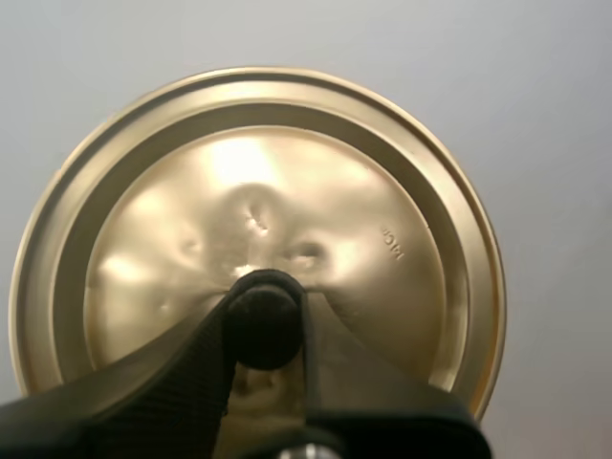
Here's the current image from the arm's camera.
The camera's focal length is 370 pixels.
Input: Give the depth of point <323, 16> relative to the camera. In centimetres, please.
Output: Looks like 30.8 centimetres.
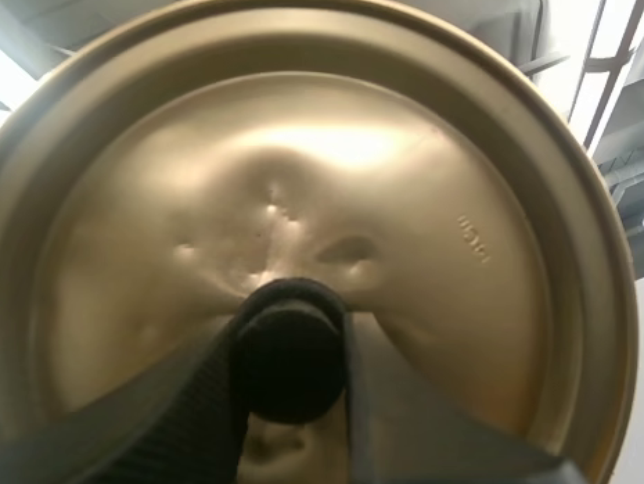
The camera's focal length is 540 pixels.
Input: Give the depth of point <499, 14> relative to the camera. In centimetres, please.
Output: Looks like 216.4 centimetres.
